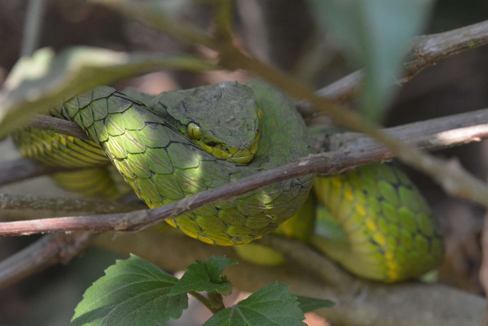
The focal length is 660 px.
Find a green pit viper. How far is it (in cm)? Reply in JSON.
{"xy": [233, 153], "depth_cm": 17.9}
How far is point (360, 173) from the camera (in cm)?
22.4
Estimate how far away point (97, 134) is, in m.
0.169
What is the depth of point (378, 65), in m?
0.102
